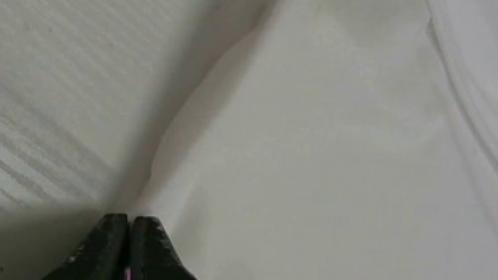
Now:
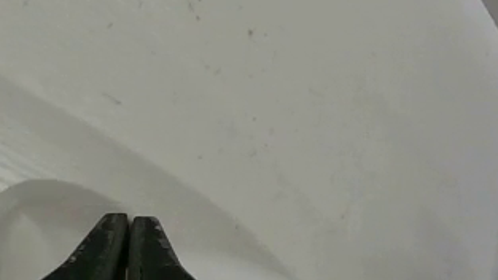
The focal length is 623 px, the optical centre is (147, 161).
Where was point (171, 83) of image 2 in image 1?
[343, 119]
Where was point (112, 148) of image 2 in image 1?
[281, 196]
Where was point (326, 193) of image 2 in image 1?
[459, 255]
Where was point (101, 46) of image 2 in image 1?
[284, 68]
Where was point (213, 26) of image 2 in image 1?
[388, 54]
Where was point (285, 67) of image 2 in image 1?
[442, 108]
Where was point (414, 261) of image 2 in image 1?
out of view
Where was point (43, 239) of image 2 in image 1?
out of view
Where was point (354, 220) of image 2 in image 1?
out of view
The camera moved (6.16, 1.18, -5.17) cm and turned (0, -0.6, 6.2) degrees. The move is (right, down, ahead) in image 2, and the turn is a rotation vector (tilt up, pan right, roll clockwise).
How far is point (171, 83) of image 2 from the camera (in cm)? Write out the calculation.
In image 1: (343, 119)
Lens distortion: small
With the camera's turn undone = (343, 119) rotated by (0, 0.6, -6.2) degrees = (344, 98)
Disparity in x = 344 - 171 = 173 px
Pixels from centre = 344 - 147 = 197 px
Depth = (focal length * move right - pixels from centre * move ahead) / disparity = (623 * 6.16 - 197 * (-5.17)) / 173 = (3837.68 - (-1018.49)) / 173 = 4856.17 / 173 = 28.1 cm
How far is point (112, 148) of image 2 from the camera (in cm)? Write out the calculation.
In image 1: (281, 196)
Lens distortion: small
With the camera's turn undone = (281, 196) rotated by (0, 0.6, -6.2) degrees = (291, 181)
Disparity in x = 291 - 112 = 179 px
Pixels from centre = 291 - 147 = 144 px
Depth = (focal length * move right - pixels from centre * move ahead) / disparity = (623 * 6.16 - 144 * (-5.17)) / 179 = (3837.68 - (-744.48)) / 179 = 4582.16 / 179 = 25.6 cm
